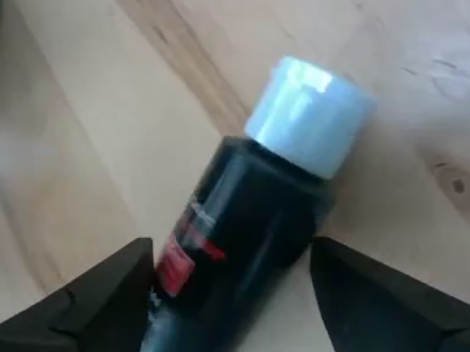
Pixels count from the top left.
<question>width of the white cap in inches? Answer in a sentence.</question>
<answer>The span of the white cap from edge to edge is 0.9 inches.</answer>
